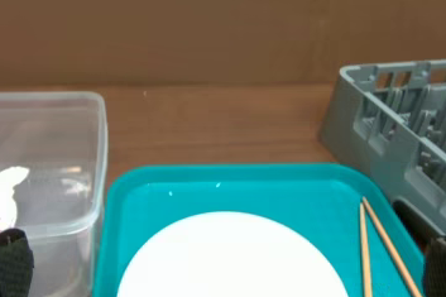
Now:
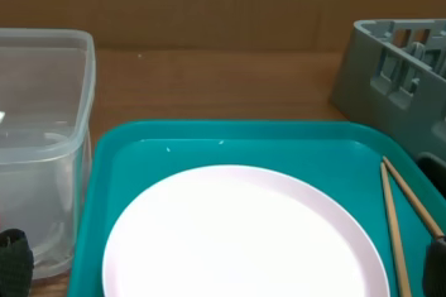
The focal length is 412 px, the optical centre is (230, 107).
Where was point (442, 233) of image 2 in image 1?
[409, 273]
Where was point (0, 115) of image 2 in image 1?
[25, 172]
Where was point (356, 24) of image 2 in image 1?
[342, 71]
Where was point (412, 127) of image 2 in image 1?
[388, 171]
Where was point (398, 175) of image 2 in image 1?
[375, 216]
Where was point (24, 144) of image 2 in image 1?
[44, 190]
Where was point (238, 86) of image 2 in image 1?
[234, 124]
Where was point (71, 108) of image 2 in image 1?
[84, 156]
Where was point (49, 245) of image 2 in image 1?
[70, 289]
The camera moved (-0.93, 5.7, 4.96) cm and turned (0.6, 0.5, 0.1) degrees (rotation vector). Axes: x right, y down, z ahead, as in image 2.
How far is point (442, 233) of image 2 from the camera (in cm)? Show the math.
In image 1: (409, 273)
Lens distortion: small
Corrected for the turn = (409, 273) rotated by (-0.6, -0.5, -0.1) degrees = (406, 277)
Shift in y = 277 - 233 = 44 px
Pixels from centre = 277 - 107 = 170 px
Depth = (focal length · move down - pixels from centre · move ahead) / shift = (412 · 5.7 - 170 · 4.96) / 44 = (2348.4 - 843.2) / 44 = 1505.2 / 44 = 34.2 cm
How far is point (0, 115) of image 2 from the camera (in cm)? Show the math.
In image 1: (25, 172)
Lens distortion: small
Corrected for the turn = (25, 172) rotated by (-0.6, -0.5, -0.1) degrees = (20, 177)
Shift in y = 177 - 115 = 62 px
Pixels from centre = 177 - 107 = 70 px
Depth = (focal length · move down - pixels from centre · move ahead) / shift = (412 · 5.7 - 70 · 4.96) / 62 = (2348.4 - 347.2) / 62 = 2001.2 / 62 = 32.3 cm
